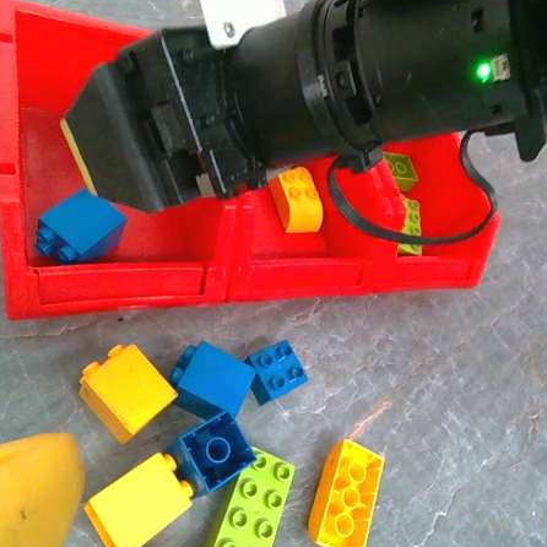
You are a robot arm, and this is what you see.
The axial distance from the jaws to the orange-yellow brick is 305 mm.
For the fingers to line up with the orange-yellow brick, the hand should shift 15 mm to the left.
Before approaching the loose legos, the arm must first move 35 mm to the left and 161 mm down.
